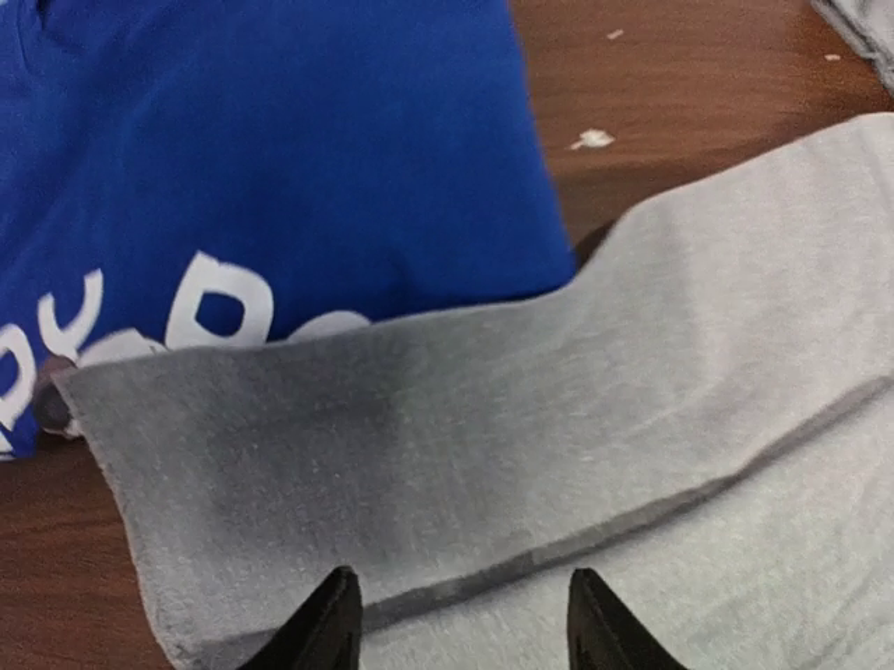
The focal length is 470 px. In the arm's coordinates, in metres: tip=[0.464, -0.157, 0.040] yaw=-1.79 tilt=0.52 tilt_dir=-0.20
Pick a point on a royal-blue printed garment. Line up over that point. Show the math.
Royal-blue printed garment: at (233, 173)
Going straight down, the gripper lands at: (464, 551)
Error right in the image ≈ -0.060 m
Error up in the image ≈ 0.098 m
Image right, in the arm's axes = (cos(yaw), sin(yaw)) = (cos(-1.79), sin(-1.79)) = (-0.217, -0.976)
Image up, in the arm's axes = (-sin(yaw), cos(yaw)) = (0.976, -0.217)
Move = error right · image right + error up · image up = -0.060 · (-0.217, -0.976) + 0.098 · (0.976, -0.217) = (0.109, 0.037) m
Goal = tip + move = (0.464, -0.157) + (0.109, 0.037) = (0.573, -0.120) m
Length of the move = √(0.109² + 0.037²) = 0.115 m
Already lined up (within 0.02 m)? 0.115 ≥ 0.02, so no
